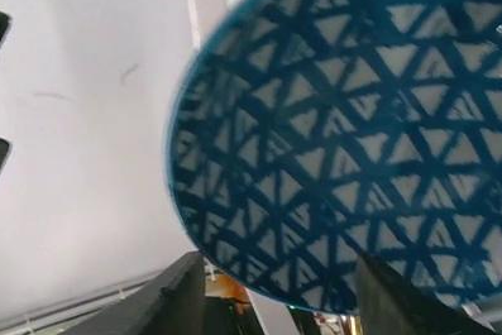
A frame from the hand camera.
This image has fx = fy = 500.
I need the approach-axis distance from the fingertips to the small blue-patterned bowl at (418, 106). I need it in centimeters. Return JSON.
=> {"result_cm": 3.9}
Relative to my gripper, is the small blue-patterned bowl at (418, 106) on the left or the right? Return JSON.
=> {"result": "right"}
